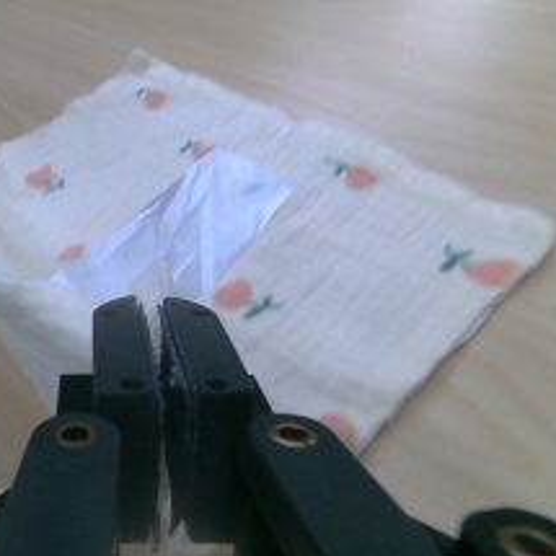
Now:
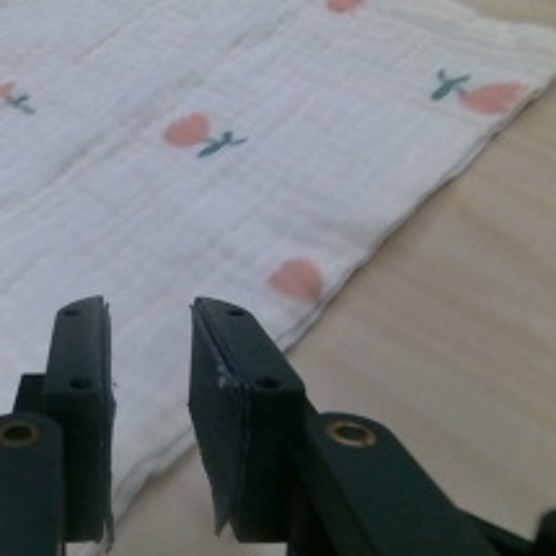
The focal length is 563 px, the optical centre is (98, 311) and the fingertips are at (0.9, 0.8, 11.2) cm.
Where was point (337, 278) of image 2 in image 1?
[368, 431]
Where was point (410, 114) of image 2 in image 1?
[423, 285]
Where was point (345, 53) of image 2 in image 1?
[365, 226]
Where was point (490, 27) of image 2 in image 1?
[487, 207]
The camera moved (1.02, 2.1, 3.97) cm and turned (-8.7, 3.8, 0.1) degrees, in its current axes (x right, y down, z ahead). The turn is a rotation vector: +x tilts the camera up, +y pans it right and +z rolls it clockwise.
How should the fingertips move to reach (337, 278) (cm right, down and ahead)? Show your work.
Same point in image 1: (368, 431)
Lens distortion: small
With the camera's turn undone = (368, 431) rotated by (8.7, -3.8, -0.1) degrees = (319, 341)
Disparity in y = 341 - 278 = 63 px
Pixels from centre = 341 - 311 = 30 px
Depth = (focal length * move down - pixels from centre * move ahead) / disparity = (563 * 2.1 - 30 * 3.97) / 63 = (1182.3 - 119.1) / 63 = 1063.2 / 63 = 16.9 cm
Right of the camera = (x - centre x) * depth / focal length = (337 - 98) * 16.9 / 563 = 7.2 cm
Down from the camera = (y - centre y) * depth / focal length = (278 - 311) * 16.9 / 563 = -1.0 cm
Offset = (right, down, depth) - fingertips = (7.2, -1.0, 16.9) - (0.9, 0.8, 11.2) = (6.3, -1.8, 5.7) cm
Would closing now pinch that exact spot? no
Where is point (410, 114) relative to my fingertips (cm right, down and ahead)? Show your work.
Same point in image 1: (423, 285)
Lens distortion: small
With the camera's turn undone = (423, 285) rotated by (8.7, -3.8, -0.1) degrees = (380, 200)
Disparity in y = 200 - 114 = 86 px
Pixels from centre = 200 - 311 = -111 px
Depth = (focal length * move down - pixels from centre * move ahead) / disparity = (563 * 2.1 - (-111) * 3.97) / 86 = (1182.3 - (-440.67)) / 86 = 1622.97 / 86 = 18.9 cm
Right of the camera = (x - centre x) * depth / focal length = (410 - 98) * 18.9 / 563 = 10.5 cm
Down from the camera = (y - centre y) * depth / focal length = (114 - 311) * 18.9 / 563 = -6.6 cm
Offset = (right, down, depth) - fingertips = (10.5, -6.6, 18.9) - (0.9, 0.8, 11.2) = (9.6, -7.4, 7.7) cm
Would closing now pinch that exact spot? no
